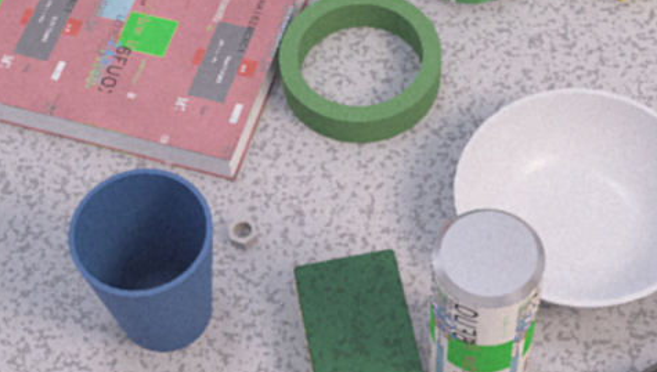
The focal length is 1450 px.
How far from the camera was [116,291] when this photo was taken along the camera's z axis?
0.726m

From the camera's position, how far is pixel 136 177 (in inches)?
30.05

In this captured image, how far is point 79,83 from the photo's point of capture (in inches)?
34.55

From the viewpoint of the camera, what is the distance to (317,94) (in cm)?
86.5

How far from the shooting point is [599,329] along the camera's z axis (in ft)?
2.642

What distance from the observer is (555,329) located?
0.806 meters

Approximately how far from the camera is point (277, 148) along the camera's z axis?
0.875 metres

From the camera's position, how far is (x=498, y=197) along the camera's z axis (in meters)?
0.840
